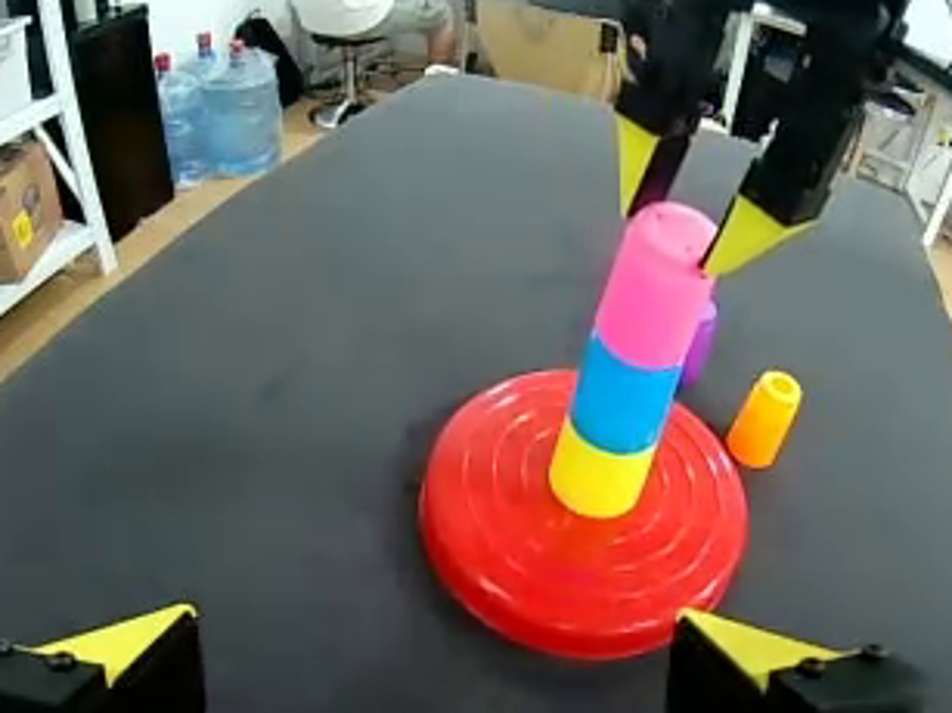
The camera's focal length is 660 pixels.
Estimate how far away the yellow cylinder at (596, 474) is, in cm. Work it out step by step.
Real span ≈ 4.2 cm
Endpoints: (554, 461), (640, 488)
Apparent span = √((640 - 554)² + (488 - 461)²) = 90 px
Depth = focal length × real span / apparent span = 660 × 4.2 / 90 = 30.8 cm
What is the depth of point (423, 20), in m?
2.255
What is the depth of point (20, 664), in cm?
6.5
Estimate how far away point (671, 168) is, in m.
0.218
